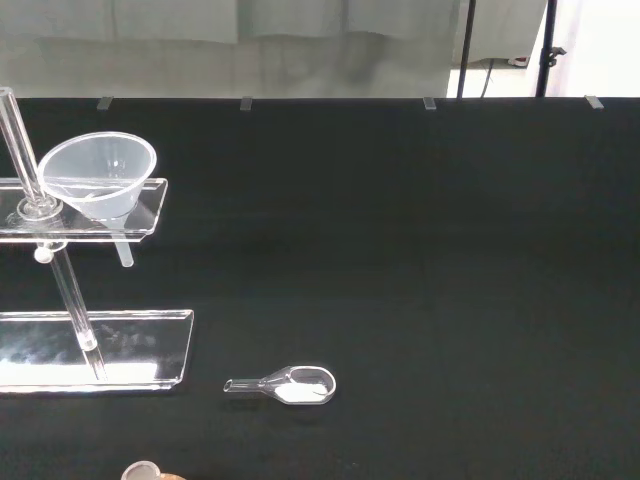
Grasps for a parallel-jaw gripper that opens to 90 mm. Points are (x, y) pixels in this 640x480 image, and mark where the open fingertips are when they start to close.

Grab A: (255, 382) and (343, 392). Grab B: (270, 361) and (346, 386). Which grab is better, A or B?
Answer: A

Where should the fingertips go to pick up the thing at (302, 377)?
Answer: [[299, 402], [312, 361]]

